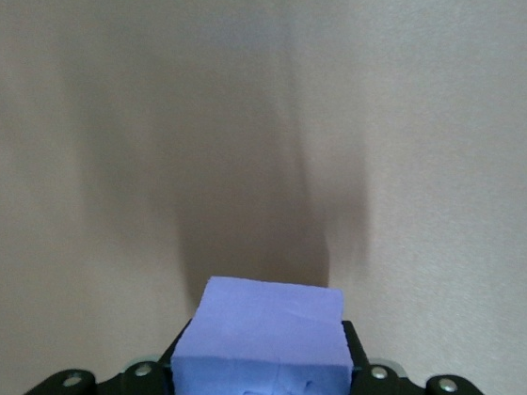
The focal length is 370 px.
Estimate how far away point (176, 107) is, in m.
0.18
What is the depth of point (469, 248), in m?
0.18
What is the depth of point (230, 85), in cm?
17.7
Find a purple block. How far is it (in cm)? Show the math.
Location: (263, 363)
Edge pixels: (173, 355), (349, 355)
Size in the image = 349 - 173 = 176 px
Real size ~ 5.8 cm
Distance = focal length * real size / size in the image = 370 * 5.8 / 176 = 12.2 cm
